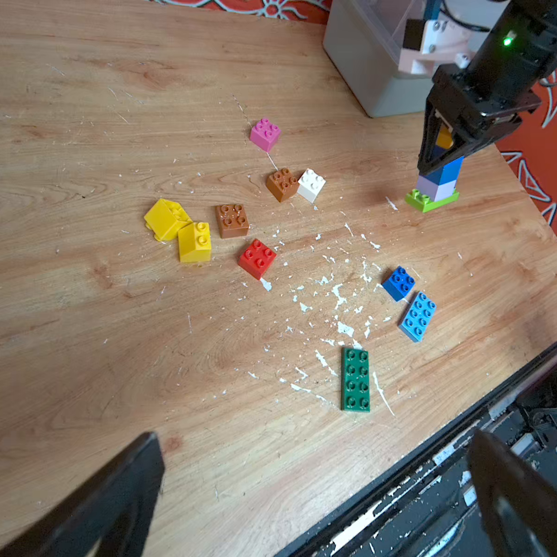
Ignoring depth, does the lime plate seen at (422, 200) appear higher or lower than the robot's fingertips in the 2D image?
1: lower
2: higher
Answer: 2: higher
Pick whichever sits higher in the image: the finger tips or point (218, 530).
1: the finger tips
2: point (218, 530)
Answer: 1: the finger tips
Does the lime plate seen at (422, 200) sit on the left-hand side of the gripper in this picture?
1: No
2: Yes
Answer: 1: No
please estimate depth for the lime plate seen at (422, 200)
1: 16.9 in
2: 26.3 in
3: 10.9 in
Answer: 1: 16.9 in
